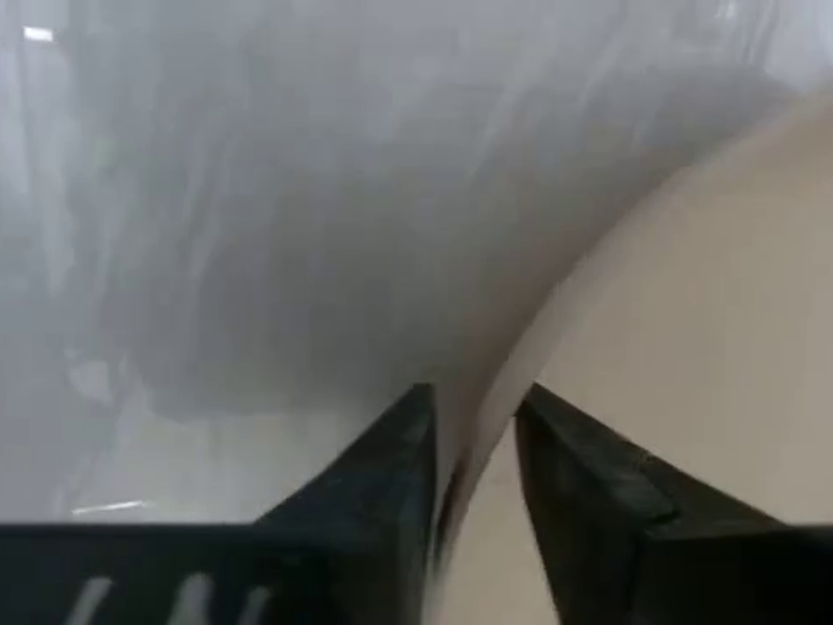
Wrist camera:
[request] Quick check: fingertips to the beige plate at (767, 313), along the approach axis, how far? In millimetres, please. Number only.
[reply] 32
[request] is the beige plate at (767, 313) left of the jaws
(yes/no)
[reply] No.
